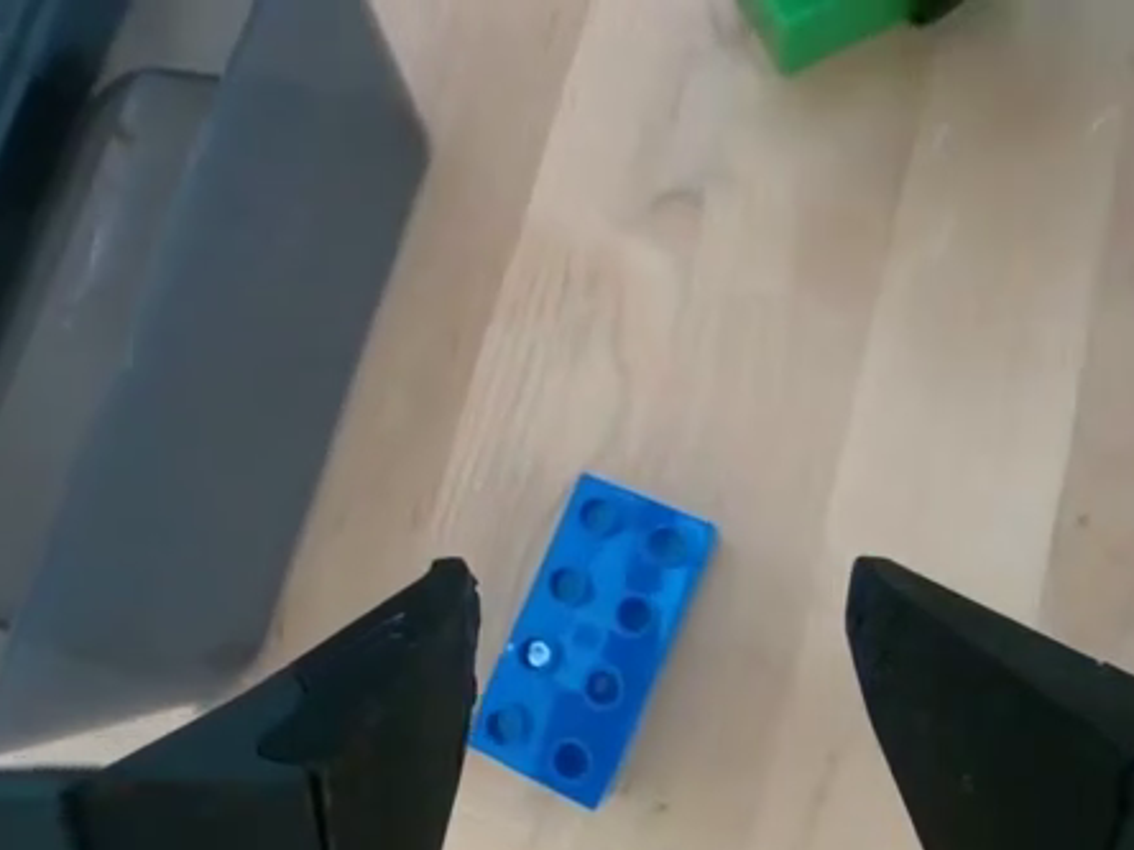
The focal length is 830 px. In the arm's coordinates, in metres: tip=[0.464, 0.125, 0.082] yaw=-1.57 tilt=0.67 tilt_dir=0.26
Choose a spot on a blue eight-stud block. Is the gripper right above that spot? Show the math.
Blue eight-stud block: at (596, 641)
Going straight down, the gripper lands at: (710, 656)
Gap right in the image: about -0.022 m
Gap up in the image: about 0.001 m
Image right, in the arm's axes = (cos(yaw), sin(yaw)) = (cos(-1.57), sin(-1.57)) = (0.001, -1.000)
Image up, in the arm's axes = (-sin(yaw), cos(yaw)) = (1.000, 0.001)
Move = gap right * image right + gap up * image up = -0.022 * (0.001, -1.000) + 0.001 * (1.000, 0.001) = (0.001, 0.022) m
New position = tip + move = (0.464, 0.125) + (0.001, 0.022) = (0.465, 0.147) m
Length of the move = sqrt(0.001^2 + 0.022^2) = 0.022 m
Lined up (within 0.02 m)? 0.022 >= 0.02, so no
